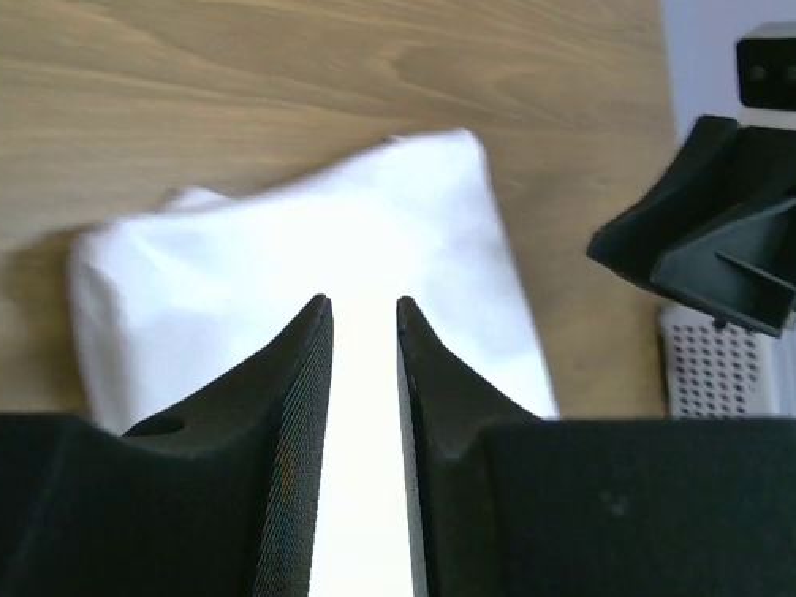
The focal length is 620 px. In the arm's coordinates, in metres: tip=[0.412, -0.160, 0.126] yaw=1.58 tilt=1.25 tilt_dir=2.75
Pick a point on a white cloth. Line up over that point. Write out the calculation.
White cloth: at (184, 287)
Going straight down, the gripper lands at: (157, 322)
Error right in the picture ≈ 0.009 m
Error up in the picture ≈ 0.013 m
Picture right, in the arm's axes = (cos(yaw), sin(yaw)) = (cos(1.58), sin(1.58)) = (-0.009, 1.000)
Picture up, in the arm's axes = (-sin(yaw), cos(yaw)) = (-1.000, -0.009)
Move = error right · picture right + error up · picture up = 0.009 · (-0.009, 1.000) + 0.013 · (-1.000, -0.009) = (-0.013, 0.009) m
New position = tip + move = (0.412, -0.160) + (-0.013, 0.009) = (0.399, -0.151) m
Length of the move = √((-0.013)² + 0.009²) = 0.016 m
Lined up before moving (within 0.02 m)? 0.016 < 0.02, so yes
